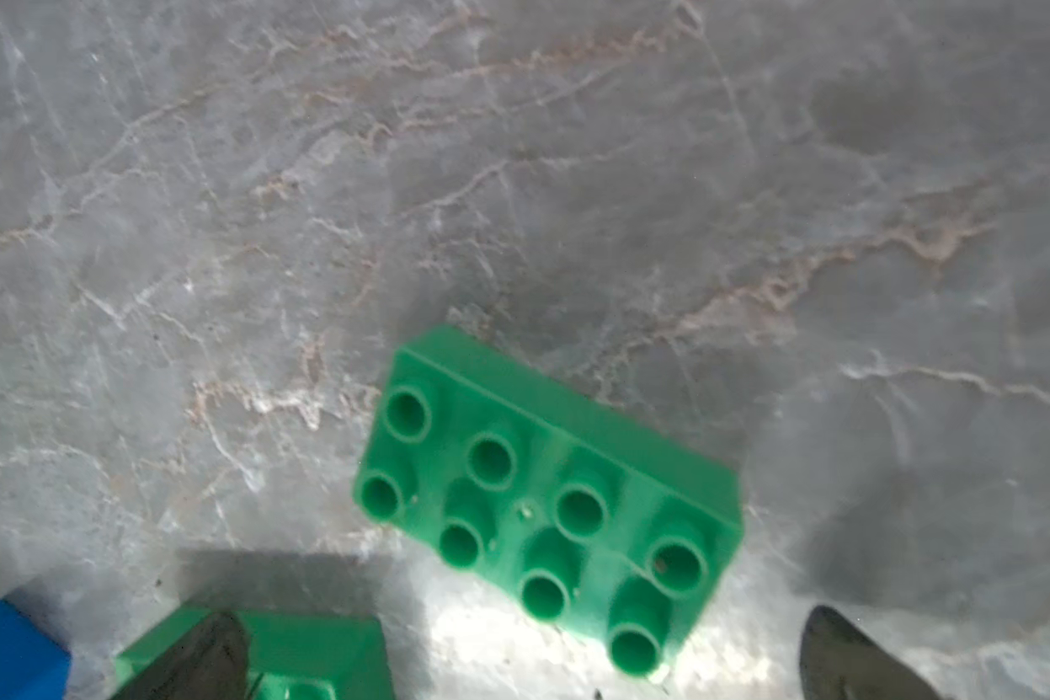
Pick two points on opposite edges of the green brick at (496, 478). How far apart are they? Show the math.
True span ≈ 5.9 cm
Opposite edges: (376, 417), (712, 589)
Apparent span = √((712 - 376)² + (589 - 417)²) = 377 px
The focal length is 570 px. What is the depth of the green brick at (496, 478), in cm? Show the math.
Depth = focal length × true span / apparent span = 570 × 5.9 / 377 = 8.9 cm
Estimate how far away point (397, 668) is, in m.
0.136
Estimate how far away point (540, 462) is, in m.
0.095
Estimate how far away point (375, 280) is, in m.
0.121
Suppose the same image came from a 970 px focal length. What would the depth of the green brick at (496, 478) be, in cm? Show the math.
Depth = focal length × true span / apparent span = 970 × 5.9 / 377 = 15.2 cm
